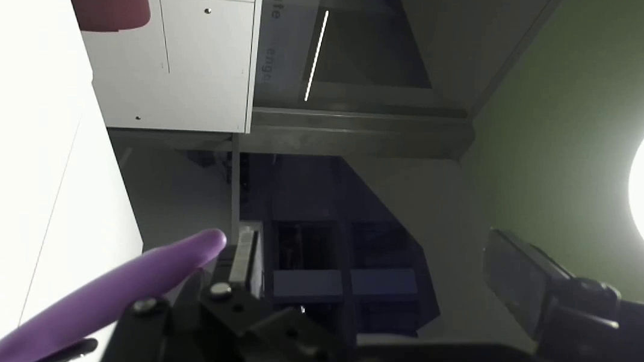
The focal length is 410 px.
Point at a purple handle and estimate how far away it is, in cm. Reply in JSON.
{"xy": [144, 278], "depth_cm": 20.3}
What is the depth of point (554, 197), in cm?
234.9
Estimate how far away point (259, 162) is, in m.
4.072
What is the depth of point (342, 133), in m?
2.823
